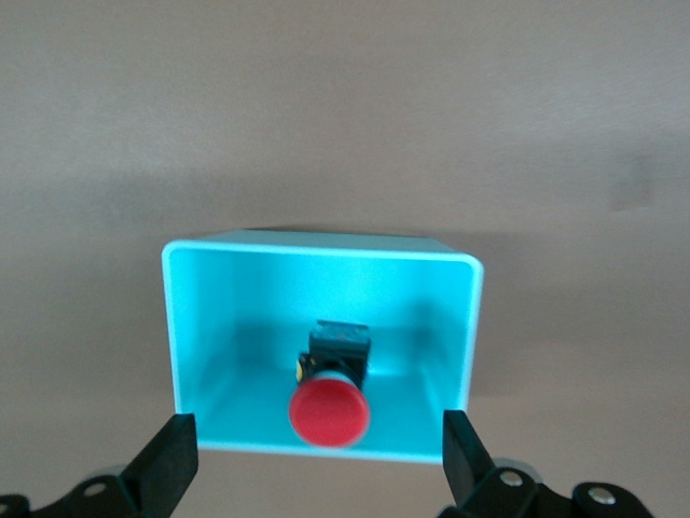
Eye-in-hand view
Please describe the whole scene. A bright cyan bin sits on a plain greyish-beige surface, and inside it is a round red button with a dark body. Two black gripper fingers come in from the lower left and lower right corners. Nothing else stands out on the surface around the bin.
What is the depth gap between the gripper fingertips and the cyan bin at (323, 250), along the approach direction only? 3.6 cm
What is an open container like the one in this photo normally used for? It is normally used for holding, sorting or storing small items.
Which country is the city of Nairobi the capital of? Nairobi is the capital of Kenya.
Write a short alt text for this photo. A red push button with a black base sits in a bright blue bin, with two black gripper fingers reaching in from the bottom of the view.
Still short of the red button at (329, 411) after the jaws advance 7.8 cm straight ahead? No
